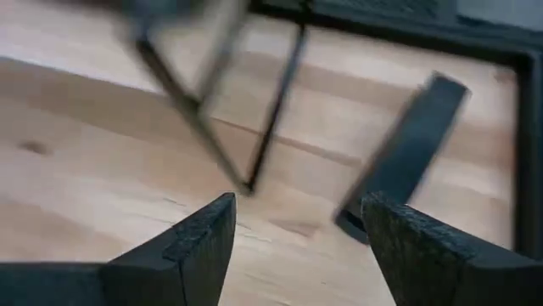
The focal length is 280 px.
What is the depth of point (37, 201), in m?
0.248
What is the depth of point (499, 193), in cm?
22.7
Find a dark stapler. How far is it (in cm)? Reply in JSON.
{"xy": [406, 153], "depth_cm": 19.3}
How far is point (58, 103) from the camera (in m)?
0.288
